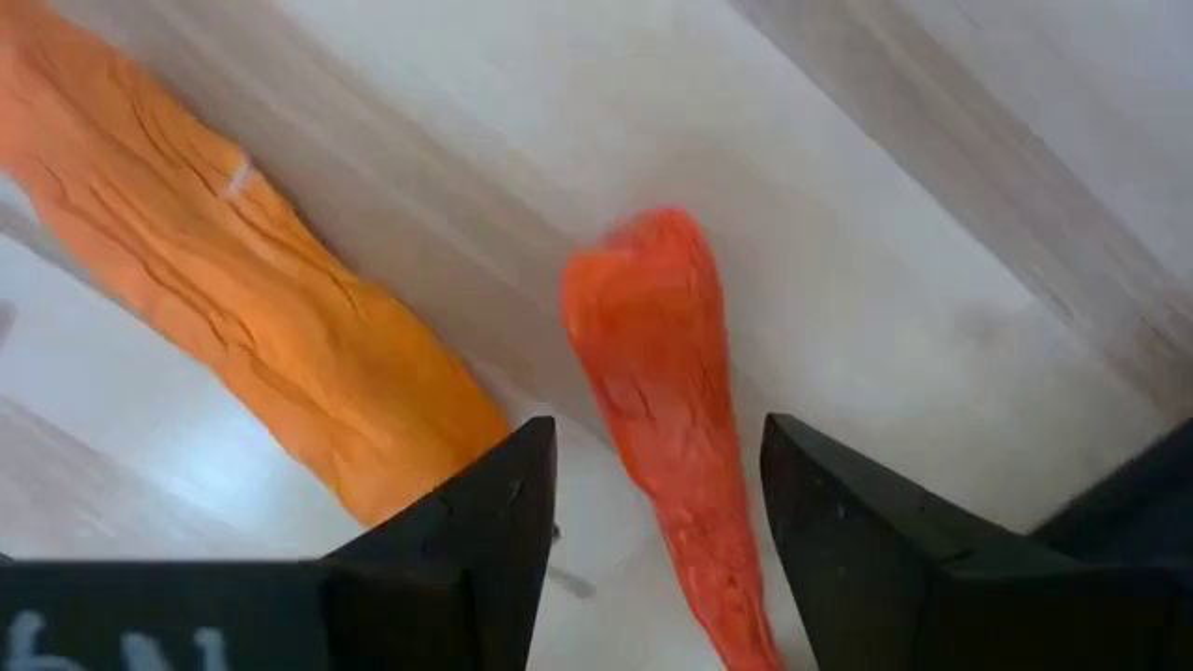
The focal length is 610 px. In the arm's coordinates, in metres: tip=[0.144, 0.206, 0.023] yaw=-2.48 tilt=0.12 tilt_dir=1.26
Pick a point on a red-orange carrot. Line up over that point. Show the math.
Red-orange carrot: at (657, 403)
Going straight down, the gripper lands at: (665, 402)
Error right in the image ≈ -0.001 m
Error up in the image ≈ 0.000 m
Image right, in the arm's axes = (cos(yaw), sin(yaw)) = (cos(-2.48), sin(-2.48)) = (-0.789, -0.614)
Image up, in the arm's axes = (-sin(yaw), cos(yaw)) = (0.614, -0.789)
Move = error right × image right + error up × image up = -0.001 × (-0.789, -0.614) + 0.000 × (0.614, -0.789) = (0.001, 0.001) m
New position = tip + move = (0.144, 0.206) + (0.001, 0.001) = (0.145, 0.207) m
Distance to move = √(0.001² + 0.001²) = 0.001 m
Lined up before moving (within 0.02 m)? 0.001 < 0.02, so yes
